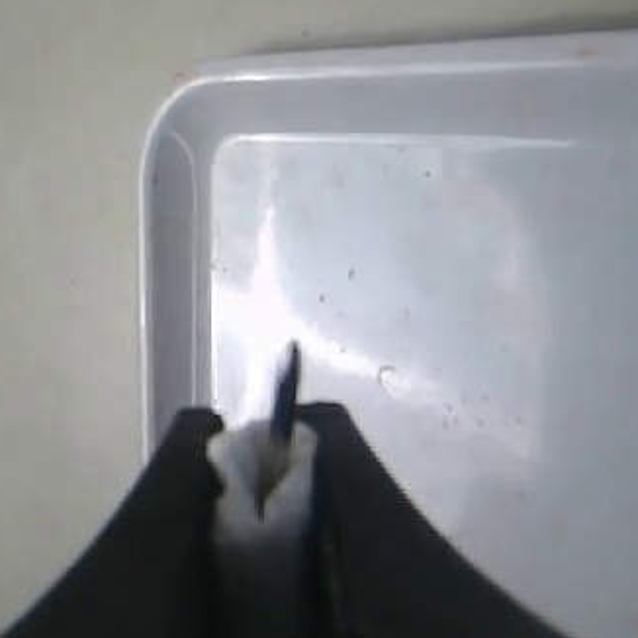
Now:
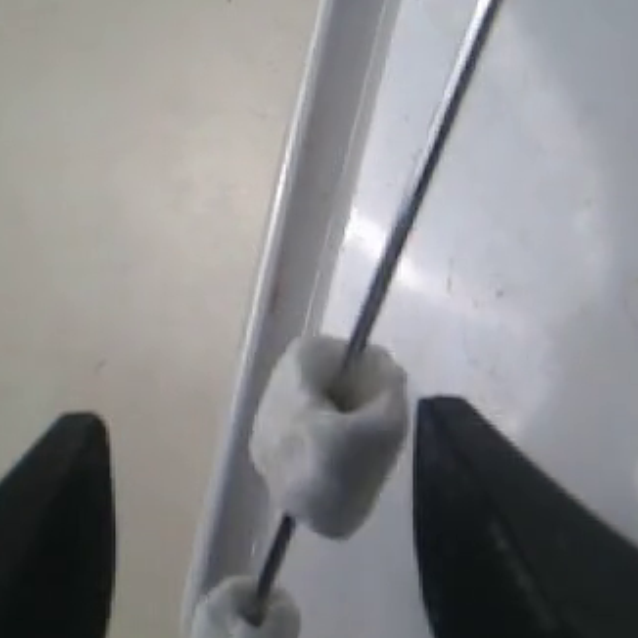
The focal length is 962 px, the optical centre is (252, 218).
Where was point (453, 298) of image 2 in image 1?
hidden
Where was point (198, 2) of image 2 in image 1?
[45, 286]
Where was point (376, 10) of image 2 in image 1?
[190, 286]
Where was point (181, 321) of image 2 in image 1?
hidden
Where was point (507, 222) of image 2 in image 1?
hidden
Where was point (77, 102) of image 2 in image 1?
out of view
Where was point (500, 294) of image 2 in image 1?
hidden
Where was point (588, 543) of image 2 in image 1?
on the gripper
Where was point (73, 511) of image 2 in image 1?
on the gripper
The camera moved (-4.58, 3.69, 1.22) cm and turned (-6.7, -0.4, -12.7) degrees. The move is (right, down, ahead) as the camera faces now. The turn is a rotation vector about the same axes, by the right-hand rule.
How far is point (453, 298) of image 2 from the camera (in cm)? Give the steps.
Match in image 1: hidden, so can't triangulate
Estimated depth ≈ 22.8 cm
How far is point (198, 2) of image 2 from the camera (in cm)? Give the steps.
Match in image 1: (45, 286)
Lens distortion: small
With the camera's turn undone = (45, 286) rotated by (6.7, 0.4, 12.7) degrees = (54, 128)
Shift in x = 54 - 198 = -144 px
Pixels from centre = 54 - 252 = -198 px
Depth = (focal length × move right - pixels from centre × move ahead) / shift = (962 × (-4.58) - (-198) × 1.22) / (-144) = (-4405.96 - (-241.56)) / (-144) = -4164.4 / (-144) = 28.9 cm
